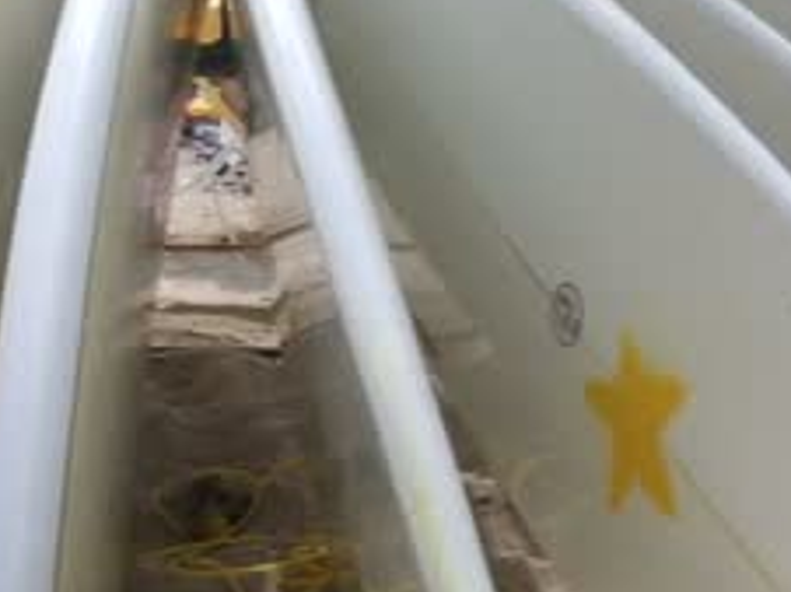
Question: From the viewpoint of this shot, is the yellow star decal under 200 centimetres away?
Answer: Yes

Question: In this picture, how far from the camera is pixel (729, 411)? In centimetres, please. Digits only.
Answer: 91.5

Question: Can you tell if pixel (743, 436) is more than 40 centimetres away from the camera?
Answer: Yes

Question: Work out how far pixel (684, 208) is from the camera's viewpoint. In centimetres, please. Digits only.
Answer: 93.8

